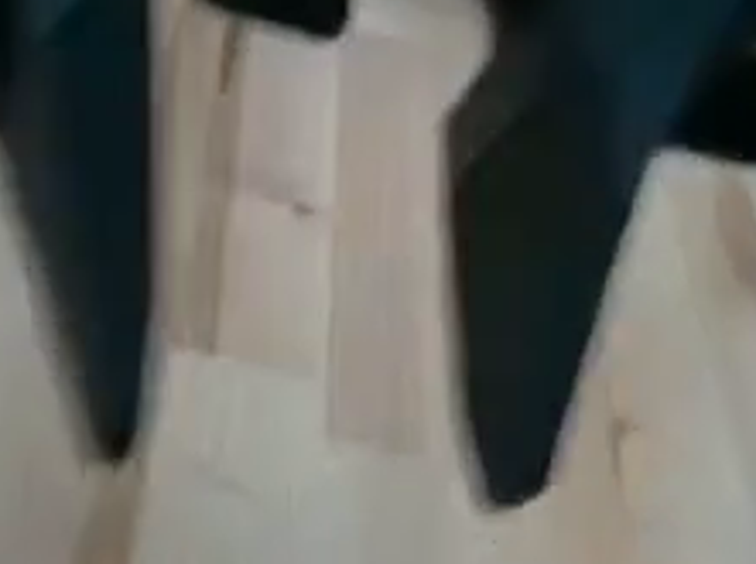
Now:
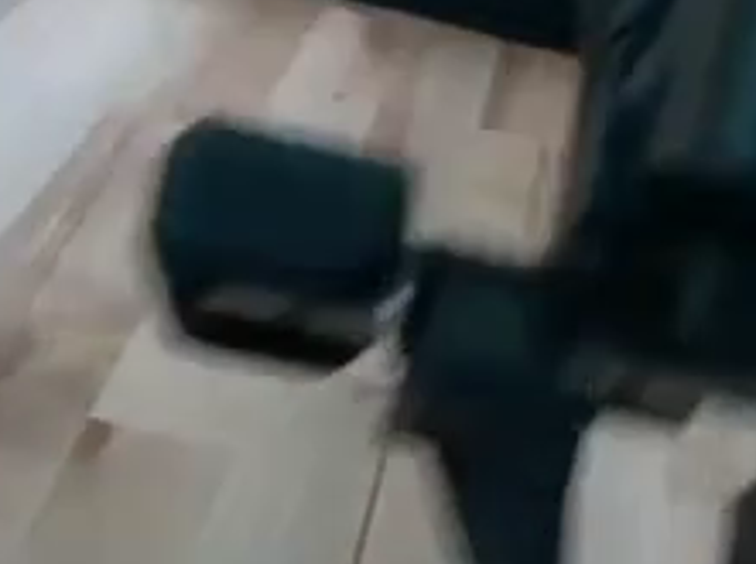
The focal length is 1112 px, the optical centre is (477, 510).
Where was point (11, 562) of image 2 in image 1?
out of view
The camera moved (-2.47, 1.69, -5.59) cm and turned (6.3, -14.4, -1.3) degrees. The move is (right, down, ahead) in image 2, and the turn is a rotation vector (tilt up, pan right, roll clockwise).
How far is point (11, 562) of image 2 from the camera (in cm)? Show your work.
In image 1: out of view, so can't triangulate
Estimated depth ≈ 28.4 cm
